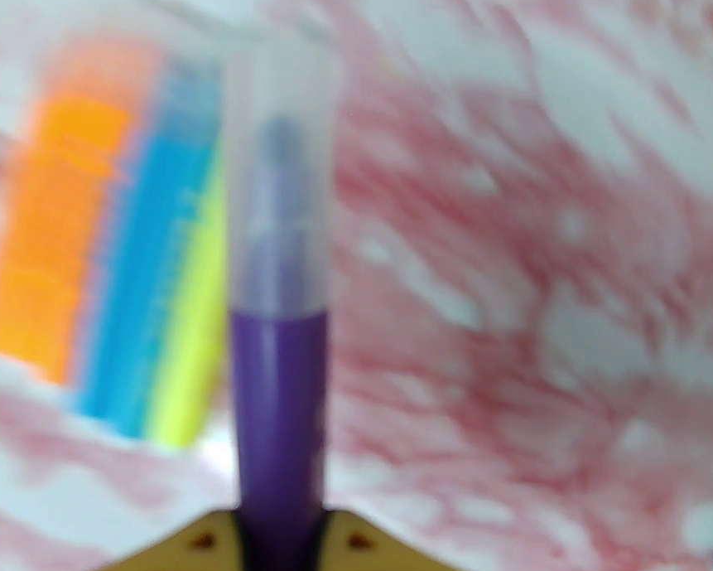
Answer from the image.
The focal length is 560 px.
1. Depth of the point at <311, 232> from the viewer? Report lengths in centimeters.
7.1 cm
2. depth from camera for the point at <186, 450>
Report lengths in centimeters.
16.8 cm
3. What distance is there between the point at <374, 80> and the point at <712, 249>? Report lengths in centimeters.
11.8 cm
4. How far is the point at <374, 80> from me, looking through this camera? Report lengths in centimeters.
15.6 cm
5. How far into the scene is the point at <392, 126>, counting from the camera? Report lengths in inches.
6.1 in
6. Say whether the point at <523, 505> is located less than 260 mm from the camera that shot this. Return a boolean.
true
